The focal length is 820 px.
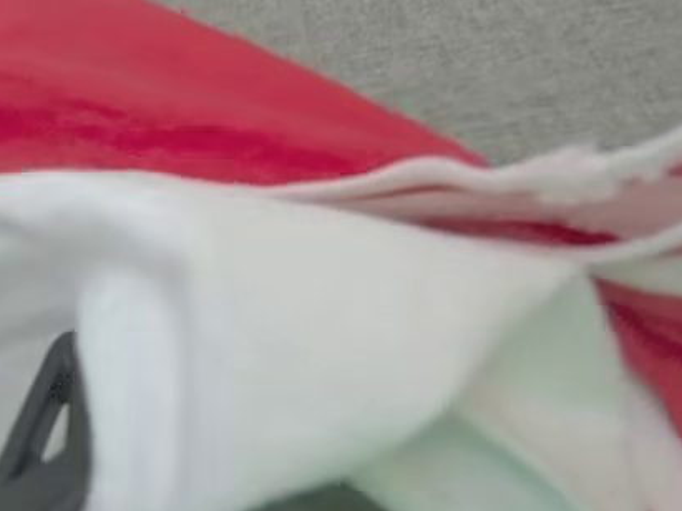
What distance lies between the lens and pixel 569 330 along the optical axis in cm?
9.5

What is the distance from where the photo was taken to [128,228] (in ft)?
0.275

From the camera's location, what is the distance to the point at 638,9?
0.581 ft

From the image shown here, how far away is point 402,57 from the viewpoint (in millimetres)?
173

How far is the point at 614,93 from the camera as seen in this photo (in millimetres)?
163
